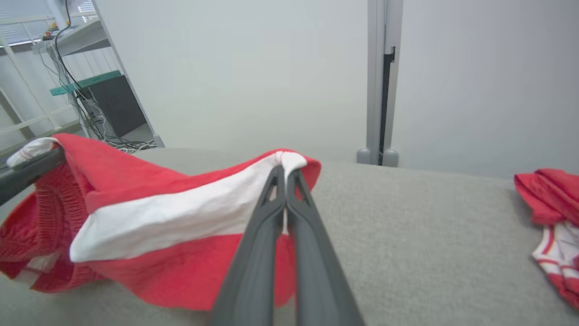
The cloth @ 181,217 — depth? 12 centimeters
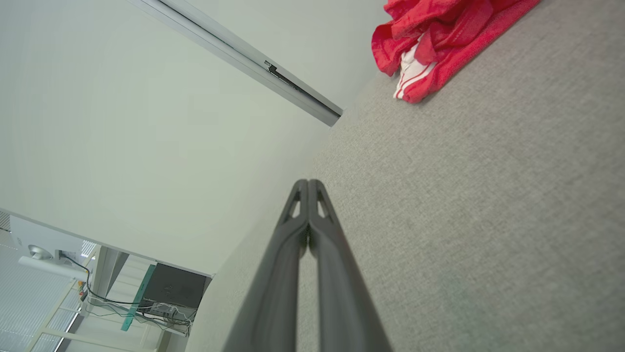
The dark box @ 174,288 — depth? 197 centimeters
